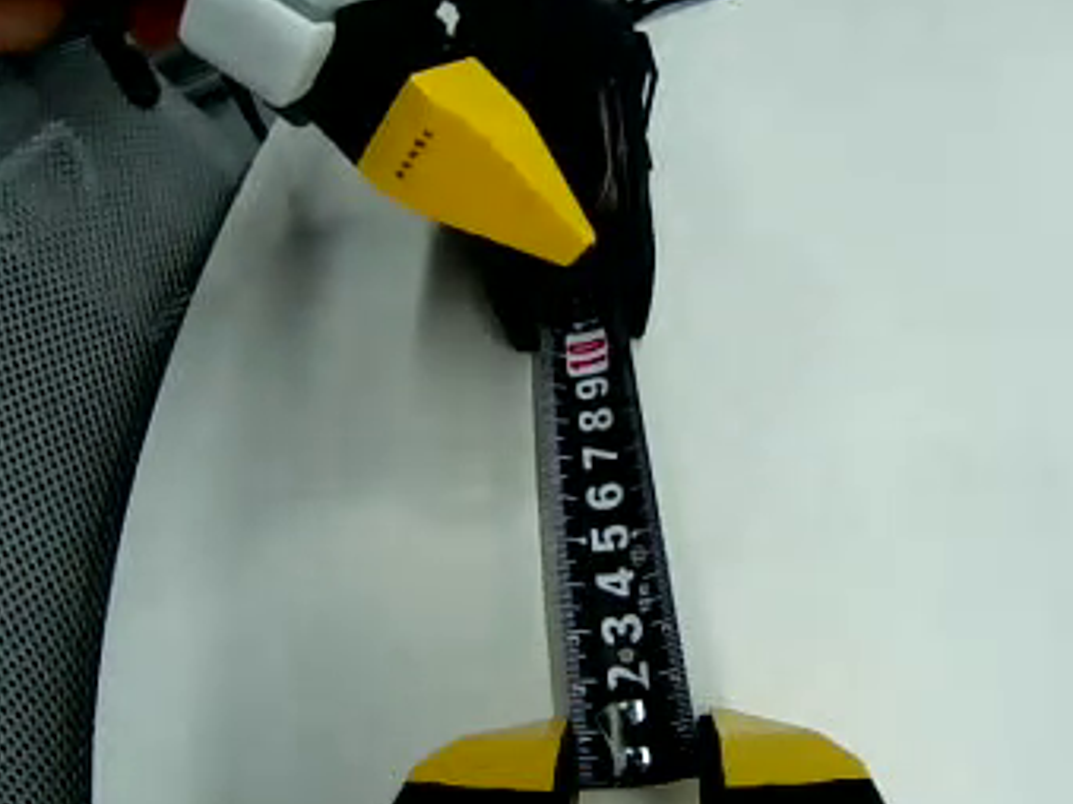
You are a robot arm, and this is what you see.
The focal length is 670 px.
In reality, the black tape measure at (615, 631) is 2.5 cm wide.
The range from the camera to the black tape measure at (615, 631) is 12.5 cm.
